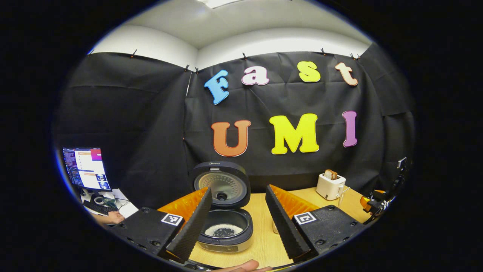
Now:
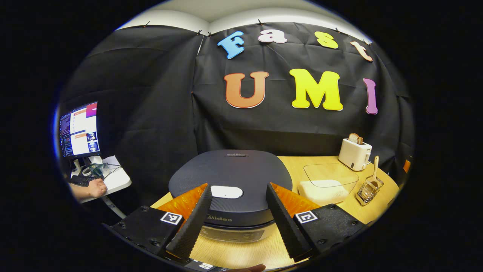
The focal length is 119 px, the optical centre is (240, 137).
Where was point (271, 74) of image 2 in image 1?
[253, 122]
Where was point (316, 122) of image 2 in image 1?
[294, 164]
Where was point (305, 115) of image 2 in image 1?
[283, 159]
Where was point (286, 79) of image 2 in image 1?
[266, 127]
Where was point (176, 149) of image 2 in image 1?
[173, 188]
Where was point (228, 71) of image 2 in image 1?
[215, 119]
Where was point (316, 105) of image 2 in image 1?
[293, 150]
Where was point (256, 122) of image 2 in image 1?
[240, 168]
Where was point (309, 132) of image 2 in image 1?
[288, 173]
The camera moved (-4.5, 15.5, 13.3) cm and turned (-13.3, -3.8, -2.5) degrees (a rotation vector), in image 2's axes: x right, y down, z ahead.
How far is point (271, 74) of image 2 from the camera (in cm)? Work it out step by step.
Same point in image 1: (253, 122)
Lens distortion: too large to triangulate
Depth: about 63.1 cm
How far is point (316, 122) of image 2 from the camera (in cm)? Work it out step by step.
Same point in image 1: (294, 164)
Lens distortion: too large to triangulate
Depth: about 60.2 cm
